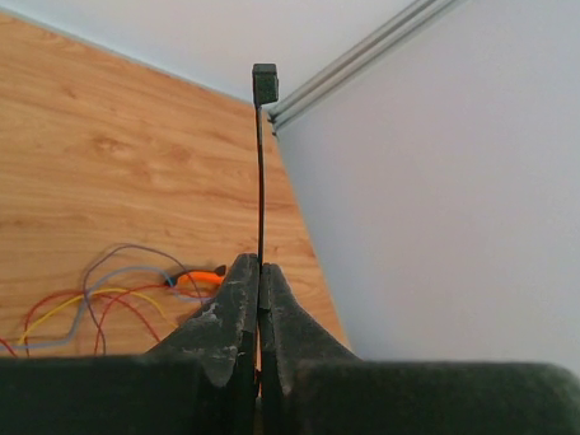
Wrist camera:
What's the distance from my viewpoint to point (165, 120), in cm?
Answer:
Point (165, 120) sits about 67 centimetres away.
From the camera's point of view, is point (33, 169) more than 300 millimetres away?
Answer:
Yes.
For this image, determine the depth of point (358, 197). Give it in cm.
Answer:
The depth is 86 centimetres.
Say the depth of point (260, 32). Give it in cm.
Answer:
Approximately 74 centimetres.
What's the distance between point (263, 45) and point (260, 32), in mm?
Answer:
Roughly 32 millimetres in a straight line.
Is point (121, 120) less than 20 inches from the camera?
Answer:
No.
